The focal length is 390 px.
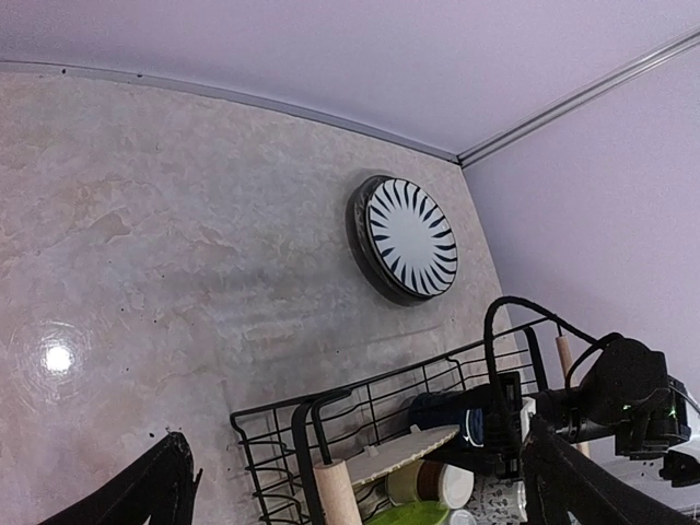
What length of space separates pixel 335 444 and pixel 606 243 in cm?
70.3

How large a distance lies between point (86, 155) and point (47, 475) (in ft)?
1.012

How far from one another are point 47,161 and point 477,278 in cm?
75.3

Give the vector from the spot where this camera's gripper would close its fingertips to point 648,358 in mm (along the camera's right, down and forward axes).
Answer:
(243, 27, 151)

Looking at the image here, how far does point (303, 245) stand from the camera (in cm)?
48.8

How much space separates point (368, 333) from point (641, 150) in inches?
27.96

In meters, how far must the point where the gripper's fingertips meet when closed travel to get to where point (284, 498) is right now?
0.312

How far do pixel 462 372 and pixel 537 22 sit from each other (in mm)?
605

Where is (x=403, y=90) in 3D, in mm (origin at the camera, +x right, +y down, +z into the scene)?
(92, -306, 633)

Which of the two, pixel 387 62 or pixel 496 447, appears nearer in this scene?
pixel 496 447

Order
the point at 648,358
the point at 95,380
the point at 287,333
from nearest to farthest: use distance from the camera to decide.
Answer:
the point at 648,358
the point at 95,380
the point at 287,333

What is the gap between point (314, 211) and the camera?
1.710ft

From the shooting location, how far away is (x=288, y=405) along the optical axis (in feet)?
1.274

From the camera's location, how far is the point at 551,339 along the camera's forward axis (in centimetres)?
80.9

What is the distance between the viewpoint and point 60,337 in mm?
265

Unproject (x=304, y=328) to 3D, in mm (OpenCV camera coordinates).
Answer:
(-55, 76, 448)

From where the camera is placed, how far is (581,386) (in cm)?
29.6

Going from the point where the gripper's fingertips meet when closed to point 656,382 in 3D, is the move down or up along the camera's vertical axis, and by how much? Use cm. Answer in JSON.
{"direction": "down", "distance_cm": 4.4}

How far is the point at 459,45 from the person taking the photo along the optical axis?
53.2 cm

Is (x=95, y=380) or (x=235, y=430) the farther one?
(x=235, y=430)

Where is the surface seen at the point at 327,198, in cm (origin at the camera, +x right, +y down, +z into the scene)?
(-3.4, -9.3, 54.7)

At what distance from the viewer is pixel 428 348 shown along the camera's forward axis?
590 mm

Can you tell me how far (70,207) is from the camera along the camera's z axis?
0.993 ft

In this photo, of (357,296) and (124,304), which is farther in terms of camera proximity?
(357,296)

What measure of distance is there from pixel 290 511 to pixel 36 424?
26.6 centimetres

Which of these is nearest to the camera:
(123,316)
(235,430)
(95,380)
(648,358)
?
(648,358)

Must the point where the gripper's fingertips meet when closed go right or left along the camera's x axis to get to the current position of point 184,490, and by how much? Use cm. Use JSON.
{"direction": "left", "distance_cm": 4.7}
